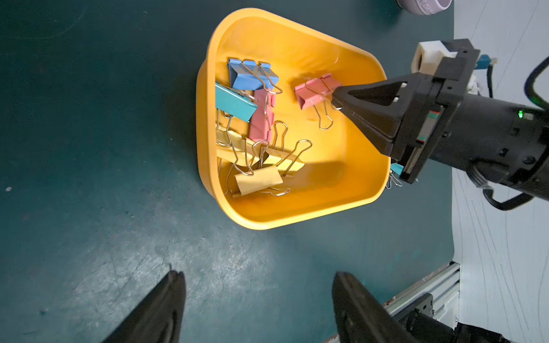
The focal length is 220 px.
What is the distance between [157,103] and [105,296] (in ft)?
0.49

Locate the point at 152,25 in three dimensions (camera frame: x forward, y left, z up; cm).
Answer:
(17.5, 10.3, 11.5)

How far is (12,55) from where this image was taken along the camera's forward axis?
128 millimetres

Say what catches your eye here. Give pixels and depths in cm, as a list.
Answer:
- lone clip (311,95): 26.0 cm

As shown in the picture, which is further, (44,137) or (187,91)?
(187,91)

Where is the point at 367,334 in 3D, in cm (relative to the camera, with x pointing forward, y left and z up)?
(7.2, -2.8, -4.6)

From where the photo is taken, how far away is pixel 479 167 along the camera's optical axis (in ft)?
0.57

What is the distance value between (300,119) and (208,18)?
0.14 metres

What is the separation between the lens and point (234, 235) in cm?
23.3

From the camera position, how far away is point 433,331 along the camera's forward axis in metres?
0.44

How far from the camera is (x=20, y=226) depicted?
0.447 ft

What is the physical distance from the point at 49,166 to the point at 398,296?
547 millimetres

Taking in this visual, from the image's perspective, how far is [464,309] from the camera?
65.3 cm

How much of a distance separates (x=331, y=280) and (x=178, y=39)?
338 millimetres

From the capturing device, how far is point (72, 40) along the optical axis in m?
0.14

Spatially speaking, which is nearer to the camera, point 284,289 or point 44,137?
point 44,137

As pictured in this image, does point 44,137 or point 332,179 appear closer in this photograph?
point 44,137

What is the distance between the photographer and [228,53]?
0.20 meters
